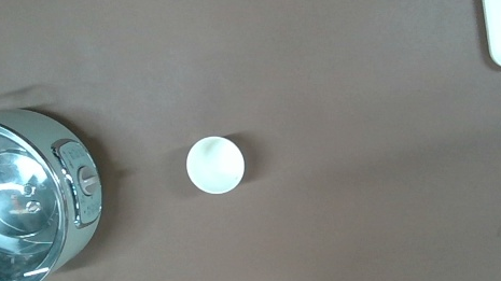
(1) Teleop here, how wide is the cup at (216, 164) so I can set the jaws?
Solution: 7.8 centimetres.
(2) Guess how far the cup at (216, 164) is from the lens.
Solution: 57.8 centimetres.
